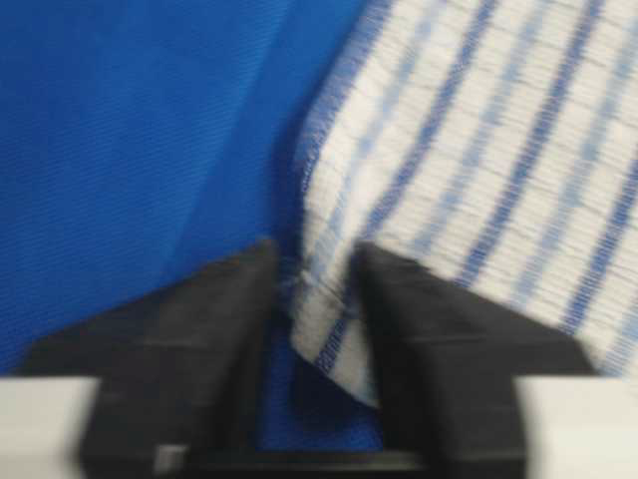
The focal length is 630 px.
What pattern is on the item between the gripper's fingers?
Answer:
It has blue stripes, some darker and some lighter, on a whitish background.
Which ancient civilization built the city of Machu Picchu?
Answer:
Machu Picchu was built by the Inca in the 15th century.
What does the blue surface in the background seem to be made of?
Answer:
Woven fabric
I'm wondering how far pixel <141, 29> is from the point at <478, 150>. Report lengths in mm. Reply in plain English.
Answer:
My estimate is 89 mm.
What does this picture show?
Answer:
A dark two-fingered gripper is pinching a bunched-up piece of striped cloth over a blue fabric surface.
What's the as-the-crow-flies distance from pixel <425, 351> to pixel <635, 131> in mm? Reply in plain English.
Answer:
Around 94 mm.
